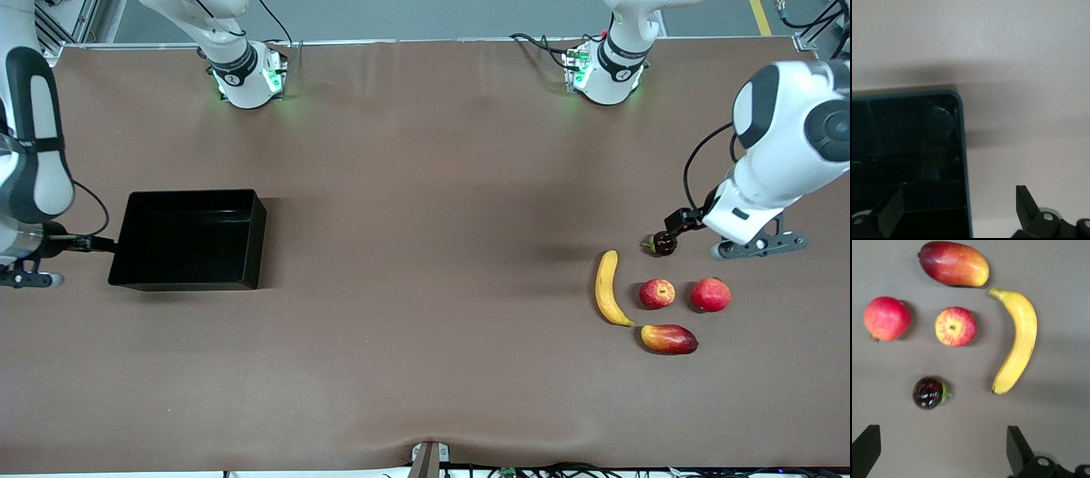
the banana seen at (1017, 339) left or right of hand	right
gripper advance needed to reach the apple seen at (955, 326)	19.4 cm
end effector approach distance the banana seen at (1017, 339)	20.9 cm
finger alignment to the apple seen at (955, 326)	right: 0.8 cm; up: 9.3 cm
